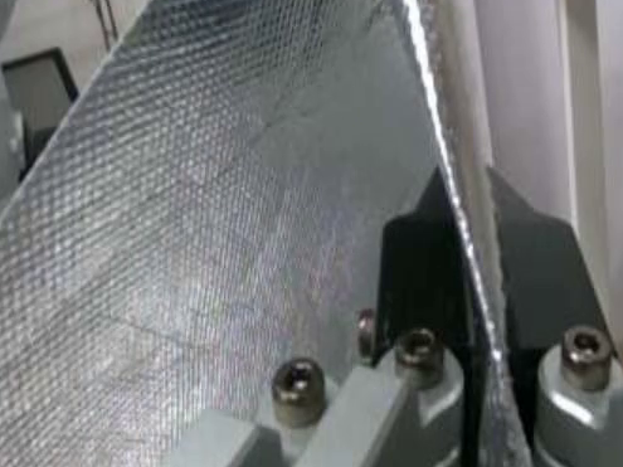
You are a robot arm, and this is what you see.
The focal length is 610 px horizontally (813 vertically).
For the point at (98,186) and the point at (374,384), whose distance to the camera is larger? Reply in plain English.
Of the two, the point at (98,186) and the point at (374,384), the farther is the point at (98,186).
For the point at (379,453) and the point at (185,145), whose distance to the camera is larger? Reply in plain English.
Of the two, the point at (379,453) and the point at (185,145), the farther is the point at (185,145).
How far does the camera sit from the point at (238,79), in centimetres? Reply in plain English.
The point at (238,79) is at a depth of 15.8 cm.
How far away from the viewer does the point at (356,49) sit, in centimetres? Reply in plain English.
The point at (356,49) has a depth from the camera of 15.5 cm.
